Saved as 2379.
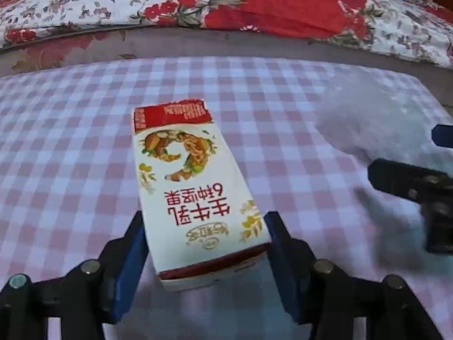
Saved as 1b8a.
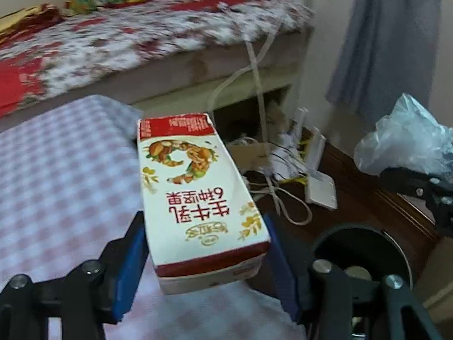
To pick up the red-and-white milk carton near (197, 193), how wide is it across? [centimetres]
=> 4.8
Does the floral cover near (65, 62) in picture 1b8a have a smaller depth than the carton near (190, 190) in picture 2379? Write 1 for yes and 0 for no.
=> 0
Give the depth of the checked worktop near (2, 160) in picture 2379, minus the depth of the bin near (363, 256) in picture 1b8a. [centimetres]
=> -27.5
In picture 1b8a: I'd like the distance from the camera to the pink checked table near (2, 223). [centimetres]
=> 22.5
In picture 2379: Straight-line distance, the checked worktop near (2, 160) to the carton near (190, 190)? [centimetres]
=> 19.6
